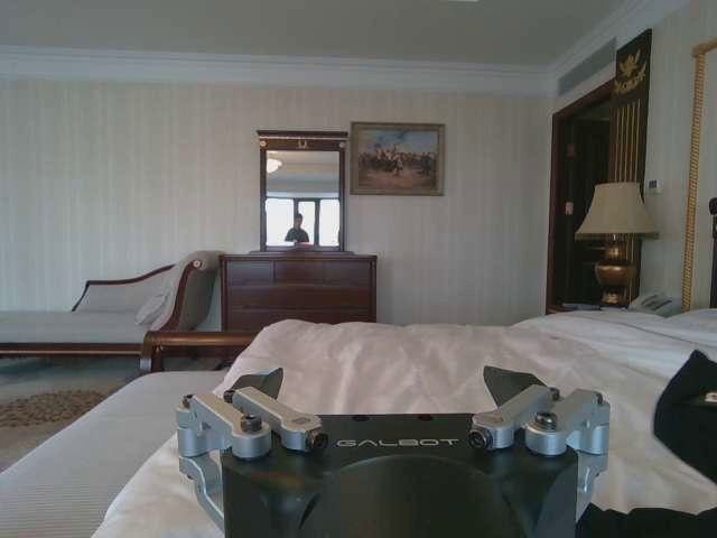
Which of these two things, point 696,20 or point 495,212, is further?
point 495,212

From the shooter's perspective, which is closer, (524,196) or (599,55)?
(599,55)

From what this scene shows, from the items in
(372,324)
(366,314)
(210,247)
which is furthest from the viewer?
(210,247)

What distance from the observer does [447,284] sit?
3.884m

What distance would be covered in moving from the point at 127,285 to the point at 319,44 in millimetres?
2448

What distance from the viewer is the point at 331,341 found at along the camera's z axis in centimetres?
146.5

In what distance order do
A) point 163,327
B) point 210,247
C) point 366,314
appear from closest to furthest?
point 163,327 → point 366,314 → point 210,247

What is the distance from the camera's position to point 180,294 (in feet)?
9.846

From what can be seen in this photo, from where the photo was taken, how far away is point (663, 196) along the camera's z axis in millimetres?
2538

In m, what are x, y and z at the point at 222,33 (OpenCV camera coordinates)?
(-1.011, -1.770, 3.206)

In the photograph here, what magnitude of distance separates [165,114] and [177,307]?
170.9 centimetres

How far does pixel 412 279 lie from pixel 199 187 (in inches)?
77.39

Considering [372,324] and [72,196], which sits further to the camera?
[72,196]

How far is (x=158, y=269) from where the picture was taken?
12.016 feet

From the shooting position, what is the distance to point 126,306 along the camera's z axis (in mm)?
3530

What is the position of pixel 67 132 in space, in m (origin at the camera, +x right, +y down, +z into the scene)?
(-2.398, -1.164, 3.584)

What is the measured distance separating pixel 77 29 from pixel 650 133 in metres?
3.926

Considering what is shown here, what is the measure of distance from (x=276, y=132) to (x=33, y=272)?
7.628 ft

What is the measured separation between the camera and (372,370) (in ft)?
3.672

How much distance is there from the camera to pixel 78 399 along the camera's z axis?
2.656 m

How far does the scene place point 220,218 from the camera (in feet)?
12.181

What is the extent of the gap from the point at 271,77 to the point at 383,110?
973 millimetres

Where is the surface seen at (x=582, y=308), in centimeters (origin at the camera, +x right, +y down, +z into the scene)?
(129.0, 19.7, 256.3)
